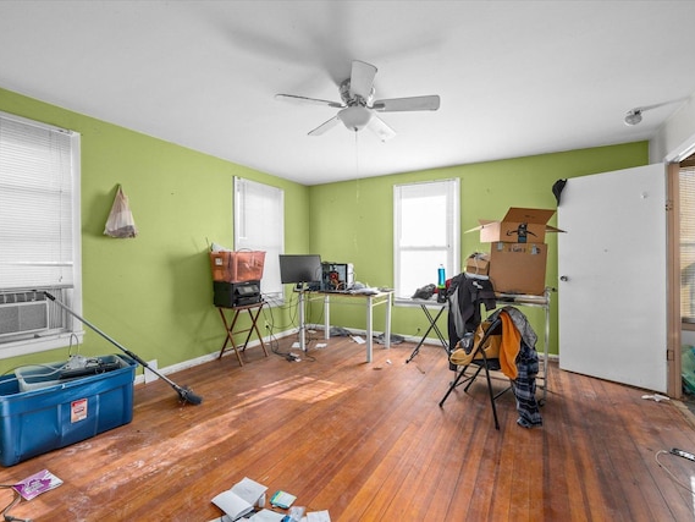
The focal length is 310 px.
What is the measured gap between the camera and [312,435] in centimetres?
227

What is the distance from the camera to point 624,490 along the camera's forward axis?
66.2 inches

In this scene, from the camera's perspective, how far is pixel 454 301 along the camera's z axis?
9.28ft

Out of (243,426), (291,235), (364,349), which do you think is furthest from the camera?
(291,235)

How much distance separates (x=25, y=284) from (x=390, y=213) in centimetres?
406

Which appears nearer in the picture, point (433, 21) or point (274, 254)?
point (433, 21)

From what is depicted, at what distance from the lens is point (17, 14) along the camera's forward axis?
1699mm

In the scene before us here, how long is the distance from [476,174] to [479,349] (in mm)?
2652

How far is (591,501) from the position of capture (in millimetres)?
1607

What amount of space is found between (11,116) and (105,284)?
146cm

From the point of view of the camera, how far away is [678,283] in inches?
108

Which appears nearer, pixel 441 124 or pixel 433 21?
pixel 433 21

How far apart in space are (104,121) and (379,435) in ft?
12.0

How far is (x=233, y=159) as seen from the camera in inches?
163

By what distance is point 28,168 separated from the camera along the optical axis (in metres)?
2.60

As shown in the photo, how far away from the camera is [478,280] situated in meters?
2.66

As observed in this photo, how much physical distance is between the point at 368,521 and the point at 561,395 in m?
2.29

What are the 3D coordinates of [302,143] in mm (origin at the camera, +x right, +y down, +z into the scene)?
(-501, -1319, 3537)

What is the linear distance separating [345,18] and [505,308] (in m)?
2.19

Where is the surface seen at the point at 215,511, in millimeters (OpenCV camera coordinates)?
(-667, 1272, 1613)

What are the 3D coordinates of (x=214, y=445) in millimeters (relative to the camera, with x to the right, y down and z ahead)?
(-907, 1263, 2174)

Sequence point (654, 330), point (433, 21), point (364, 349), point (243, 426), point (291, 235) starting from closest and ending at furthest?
1. point (433, 21)
2. point (243, 426)
3. point (654, 330)
4. point (364, 349)
5. point (291, 235)

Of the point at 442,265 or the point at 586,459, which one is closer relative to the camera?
the point at 586,459
